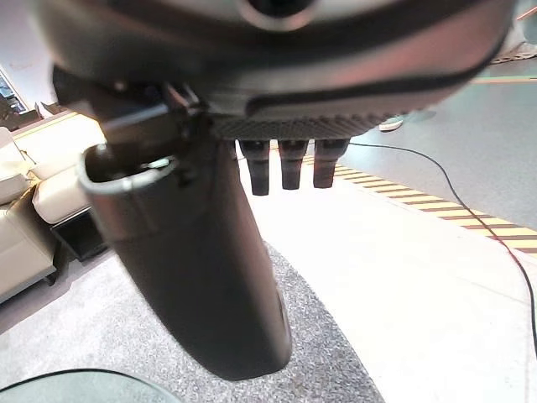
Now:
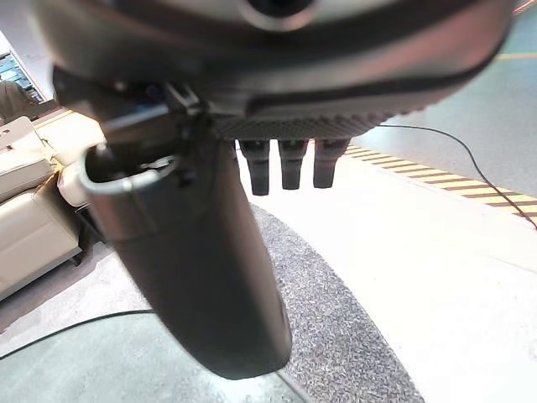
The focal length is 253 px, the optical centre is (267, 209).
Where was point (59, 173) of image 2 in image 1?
[35, 188]
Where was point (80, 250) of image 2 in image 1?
[55, 269]
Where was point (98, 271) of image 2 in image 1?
[73, 292]
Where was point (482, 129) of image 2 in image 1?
[457, 151]
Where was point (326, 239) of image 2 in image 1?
[309, 260]
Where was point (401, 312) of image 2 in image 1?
[380, 339]
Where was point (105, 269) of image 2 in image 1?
[80, 290]
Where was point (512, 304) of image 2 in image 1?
[486, 330]
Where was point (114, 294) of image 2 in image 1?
[88, 317]
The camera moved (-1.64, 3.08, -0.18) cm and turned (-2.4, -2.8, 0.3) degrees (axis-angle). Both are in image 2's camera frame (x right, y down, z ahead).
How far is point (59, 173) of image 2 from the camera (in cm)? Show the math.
Same point in image 1: (35, 188)
Lens distortion: small
Corrected for the turn = (35, 188) rotated by (2.4, 2.8, -0.3) degrees = (56, 180)
Shift in y = 180 - 173 = 7 px, too small to triangulate
Depth ≈ 133.0 cm
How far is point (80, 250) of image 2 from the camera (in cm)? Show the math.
Same point in image 1: (55, 269)
Lens distortion: small
Corrected for the turn = (55, 269) rotated by (2.4, 2.8, -0.3) degrees = (77, 257)
Shift in y = 257 - 250 = 7 px, too small to triangulate
Depth ≈ 120.9 cm
